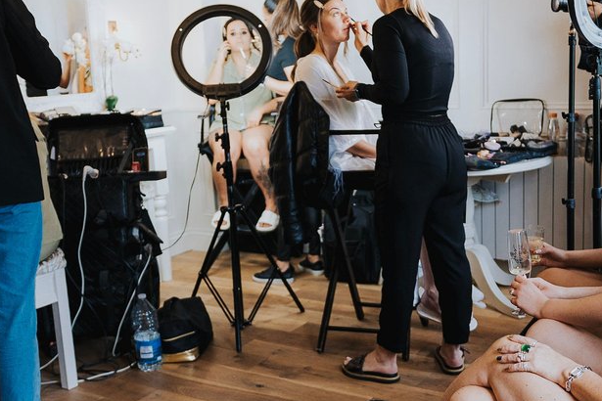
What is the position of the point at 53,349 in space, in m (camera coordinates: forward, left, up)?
(3.49, 1.06, -0.64)

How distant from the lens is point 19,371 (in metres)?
2.52

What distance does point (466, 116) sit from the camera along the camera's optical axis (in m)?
4.50

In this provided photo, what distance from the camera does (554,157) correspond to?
4.16 meters

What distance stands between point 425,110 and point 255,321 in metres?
1.50

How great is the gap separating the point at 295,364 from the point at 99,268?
91 centimetres

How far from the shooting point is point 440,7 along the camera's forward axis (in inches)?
176

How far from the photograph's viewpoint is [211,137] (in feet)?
16.0

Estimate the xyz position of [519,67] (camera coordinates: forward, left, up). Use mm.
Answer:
(4279, -1187, 722)

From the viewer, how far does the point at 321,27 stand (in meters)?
3.47

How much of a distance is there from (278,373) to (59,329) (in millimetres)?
856

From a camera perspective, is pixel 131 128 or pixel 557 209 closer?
pixel 131 128

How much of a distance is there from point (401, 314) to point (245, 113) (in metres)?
2.30

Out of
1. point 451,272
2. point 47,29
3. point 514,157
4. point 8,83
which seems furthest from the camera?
point 47,29

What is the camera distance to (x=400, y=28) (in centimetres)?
275

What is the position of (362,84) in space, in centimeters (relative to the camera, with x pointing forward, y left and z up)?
(304, -24, 44)

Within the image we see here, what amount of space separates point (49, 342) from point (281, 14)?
2.44m

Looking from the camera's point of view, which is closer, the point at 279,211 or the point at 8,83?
the point at 8,83

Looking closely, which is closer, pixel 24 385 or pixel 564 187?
pixel 24 385

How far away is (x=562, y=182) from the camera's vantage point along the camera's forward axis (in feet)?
13.7

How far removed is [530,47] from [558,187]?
767mm

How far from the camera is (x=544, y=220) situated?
4.25 m

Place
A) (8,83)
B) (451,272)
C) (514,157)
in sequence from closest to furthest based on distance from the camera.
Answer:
1. (8,83)
2. (451,272)
3. (514,157)
